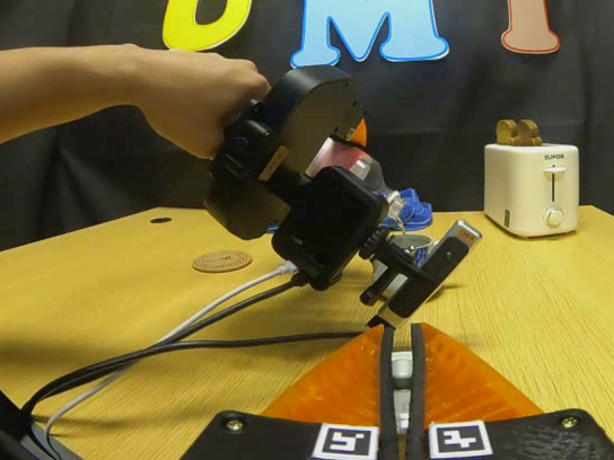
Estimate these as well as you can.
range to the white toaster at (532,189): 464 mm.
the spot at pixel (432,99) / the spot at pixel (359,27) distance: 251 mm.
